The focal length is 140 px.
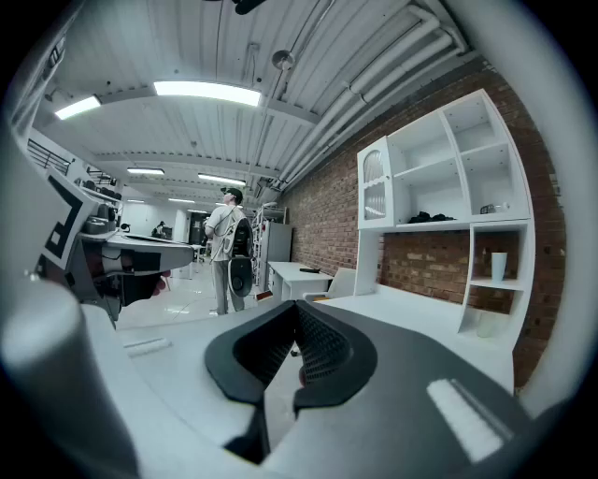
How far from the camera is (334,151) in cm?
195.0

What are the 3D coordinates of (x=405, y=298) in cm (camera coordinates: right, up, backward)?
(75.3, -44.1, -83.2)

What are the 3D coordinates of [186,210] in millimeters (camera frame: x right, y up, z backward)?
(-3946, 920, -4109)

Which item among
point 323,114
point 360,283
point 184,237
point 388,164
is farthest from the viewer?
point 184,237

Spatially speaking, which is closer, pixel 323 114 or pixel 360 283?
pixel 360 283

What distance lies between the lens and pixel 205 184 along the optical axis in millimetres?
4186

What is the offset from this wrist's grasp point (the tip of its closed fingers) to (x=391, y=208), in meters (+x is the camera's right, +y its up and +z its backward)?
(0.572, 0.235, -0.675)

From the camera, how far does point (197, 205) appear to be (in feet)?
13.87

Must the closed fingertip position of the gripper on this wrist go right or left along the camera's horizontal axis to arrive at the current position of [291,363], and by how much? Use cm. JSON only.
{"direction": "left", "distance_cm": 8.0}

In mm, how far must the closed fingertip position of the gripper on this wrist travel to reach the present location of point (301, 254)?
2593

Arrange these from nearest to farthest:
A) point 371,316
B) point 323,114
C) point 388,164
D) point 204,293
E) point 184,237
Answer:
1. point 371,316
2. point 388,164
3. point 323,114
4. point 204,293
5. point 184,237

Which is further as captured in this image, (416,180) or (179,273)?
(179,273)

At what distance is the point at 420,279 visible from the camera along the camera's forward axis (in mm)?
824

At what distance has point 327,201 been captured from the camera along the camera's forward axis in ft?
6.68

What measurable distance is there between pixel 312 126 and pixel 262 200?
3370mm

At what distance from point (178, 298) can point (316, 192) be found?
3.08 meters

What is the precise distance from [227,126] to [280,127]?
93.3 centimetres

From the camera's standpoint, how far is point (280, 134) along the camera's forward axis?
213.7cm

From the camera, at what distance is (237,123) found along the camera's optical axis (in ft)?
6.06

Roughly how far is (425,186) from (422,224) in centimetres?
39.3

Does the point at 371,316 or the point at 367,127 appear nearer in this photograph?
the point at 371,316

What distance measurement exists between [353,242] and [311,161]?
1.59 meters

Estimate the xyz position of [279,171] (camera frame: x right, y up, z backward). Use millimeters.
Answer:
(-519, 1698, -3443)

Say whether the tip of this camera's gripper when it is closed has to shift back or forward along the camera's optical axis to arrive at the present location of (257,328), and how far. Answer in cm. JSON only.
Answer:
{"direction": "back", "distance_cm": 3.4}

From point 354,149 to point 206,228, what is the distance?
199.2 cm

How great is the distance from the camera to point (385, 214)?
32.26 inches

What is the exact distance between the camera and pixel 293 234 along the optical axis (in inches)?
123.94
